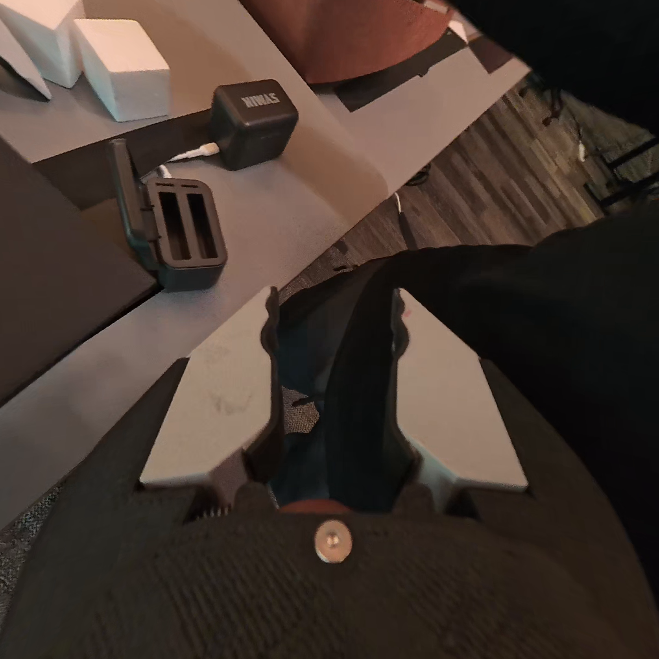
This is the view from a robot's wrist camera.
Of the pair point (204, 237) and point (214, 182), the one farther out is point (214, 182).
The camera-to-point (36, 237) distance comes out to 9.6 centimetres.
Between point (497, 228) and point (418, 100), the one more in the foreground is point (418, 100).
